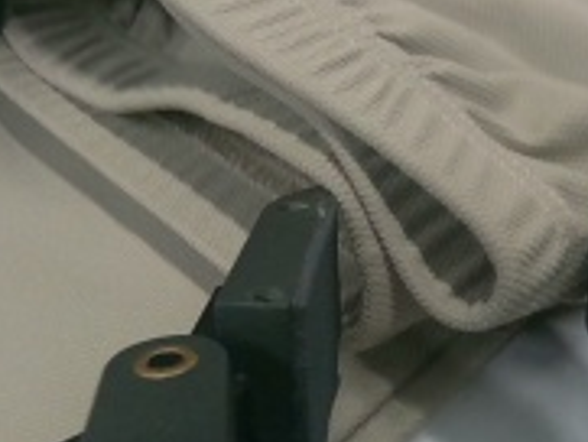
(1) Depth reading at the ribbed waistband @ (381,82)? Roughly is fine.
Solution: 112 mm
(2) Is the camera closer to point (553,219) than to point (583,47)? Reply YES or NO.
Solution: YES
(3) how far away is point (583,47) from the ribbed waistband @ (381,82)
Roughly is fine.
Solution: 48 mm
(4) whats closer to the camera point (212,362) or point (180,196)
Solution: Point (212,362)
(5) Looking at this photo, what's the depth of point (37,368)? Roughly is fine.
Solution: 126 mm
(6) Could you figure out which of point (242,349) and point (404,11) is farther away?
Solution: Point (404,11)
